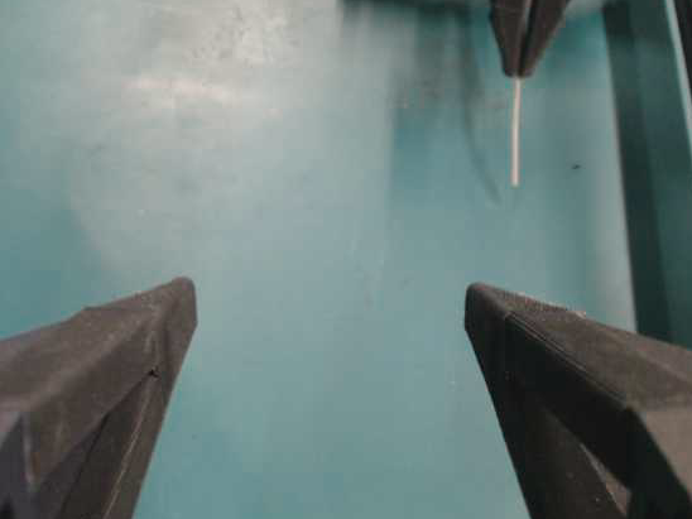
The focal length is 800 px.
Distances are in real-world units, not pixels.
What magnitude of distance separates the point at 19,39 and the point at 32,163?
0.260 ft

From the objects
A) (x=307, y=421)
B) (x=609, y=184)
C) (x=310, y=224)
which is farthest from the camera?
(x=609, y=184)

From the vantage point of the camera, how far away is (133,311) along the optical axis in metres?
0.133

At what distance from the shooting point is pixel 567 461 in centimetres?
13.3

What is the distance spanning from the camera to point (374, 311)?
11.72 inches

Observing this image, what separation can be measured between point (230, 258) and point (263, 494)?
3.66 inches

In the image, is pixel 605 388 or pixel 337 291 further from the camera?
pixel 337 291

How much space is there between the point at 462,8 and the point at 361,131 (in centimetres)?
10.1

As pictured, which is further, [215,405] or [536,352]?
[215,405]

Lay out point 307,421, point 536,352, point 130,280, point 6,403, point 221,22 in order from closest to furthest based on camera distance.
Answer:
1. point 6,403
2. point 536,352
3. point 307,421
4. point 130,280
5. point 221,22

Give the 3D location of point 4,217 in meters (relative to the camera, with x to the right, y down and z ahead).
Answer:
(-0.134, -0.016, 0.309)

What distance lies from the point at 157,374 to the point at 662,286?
232 mm

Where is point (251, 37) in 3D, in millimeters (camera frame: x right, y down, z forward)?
(-44, -105, 379)

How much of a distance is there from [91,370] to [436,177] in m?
0.248

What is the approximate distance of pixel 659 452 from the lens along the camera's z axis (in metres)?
0.092

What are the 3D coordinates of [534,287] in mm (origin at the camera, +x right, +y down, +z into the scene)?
(72, 11, 310)

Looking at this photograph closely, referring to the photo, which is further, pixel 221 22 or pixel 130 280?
pixel 221 22

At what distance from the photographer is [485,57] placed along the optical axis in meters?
0.382

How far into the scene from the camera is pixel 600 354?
116mm

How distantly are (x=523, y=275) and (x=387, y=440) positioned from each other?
8.8cm

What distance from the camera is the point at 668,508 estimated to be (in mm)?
92

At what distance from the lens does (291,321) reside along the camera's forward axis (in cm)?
29.3

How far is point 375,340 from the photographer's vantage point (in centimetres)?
29.1
